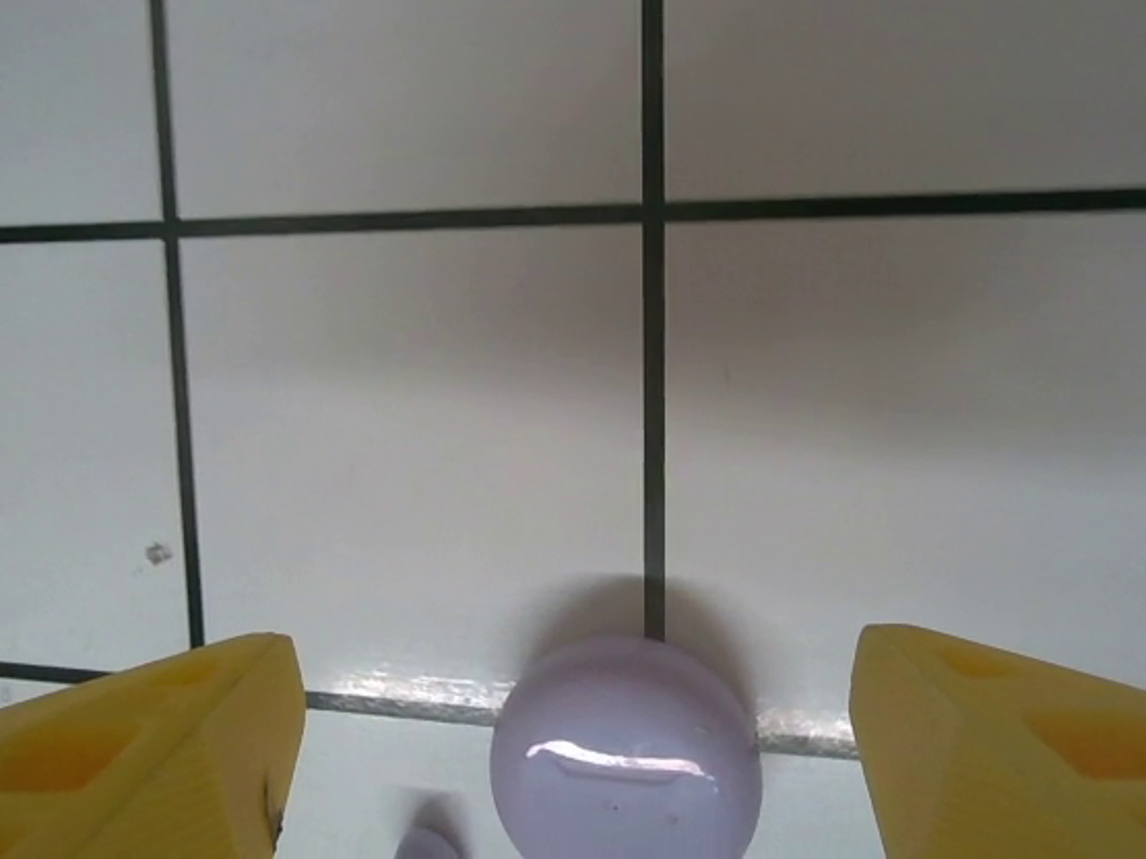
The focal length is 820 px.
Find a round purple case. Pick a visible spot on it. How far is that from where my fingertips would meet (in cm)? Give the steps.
Where the fingertips would meet: at (575, 672), depth ≈ 9.3 cm
Round purple case: at (624, 750), depth ≈ 14.5 cm
Ahead = object depth − fingertip depth = 14.5 − 9.3 = 5.2 cm
Right of the fingertips ≈ 1.0 cm
Down from the fingertips ≈ 3.3 cm
Straight-line distance = √(ahead² + right² + down²) = √(5.2² + 1.0² + 3.3²) = 6.2 cm
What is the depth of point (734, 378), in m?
0.149
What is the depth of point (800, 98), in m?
0.141
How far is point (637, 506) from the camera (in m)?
0.155
